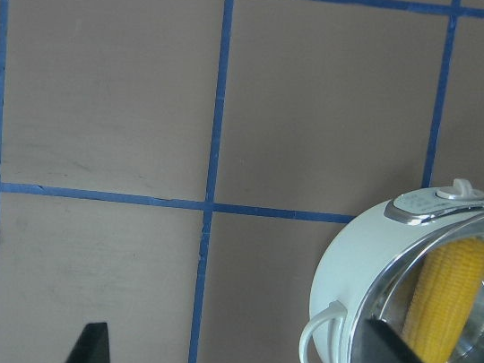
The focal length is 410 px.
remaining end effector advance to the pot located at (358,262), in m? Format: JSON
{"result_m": 0.216}

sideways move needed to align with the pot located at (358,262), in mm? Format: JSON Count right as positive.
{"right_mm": 133}

